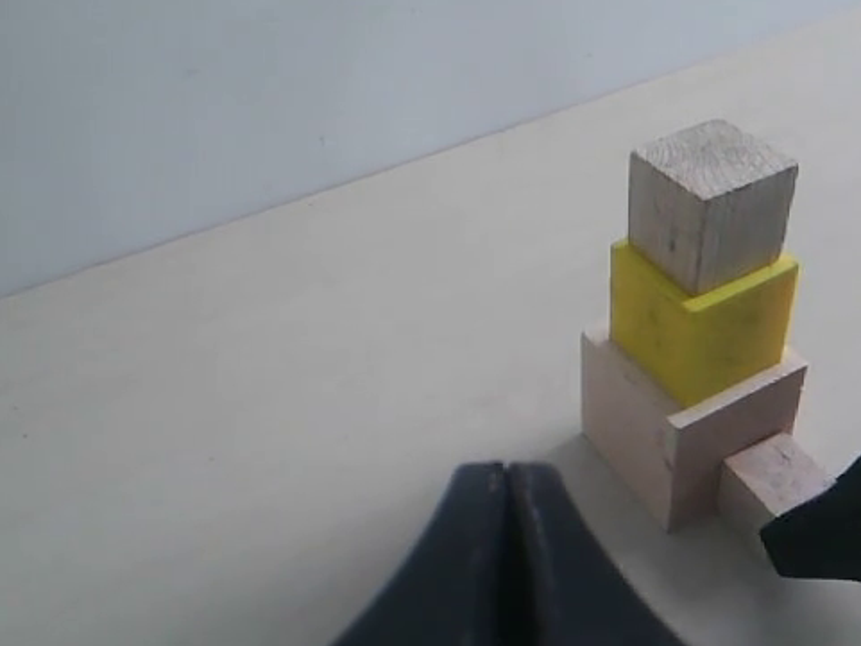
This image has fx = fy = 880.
Operator: Give me the width of the large pale wood cube at (709, 187), please. Use inches.
Robot: 2.8 inches
Operator: How far away from the viewer does the large pale wood cube at (709, 187) sit in inches?
Robot: 12.7 inches
Operator: Compute the norm of the vector from the large pale wood cube at (709, 187) to the yellow cube at (706, 342). Use inches.
Robot: 2.7 inches
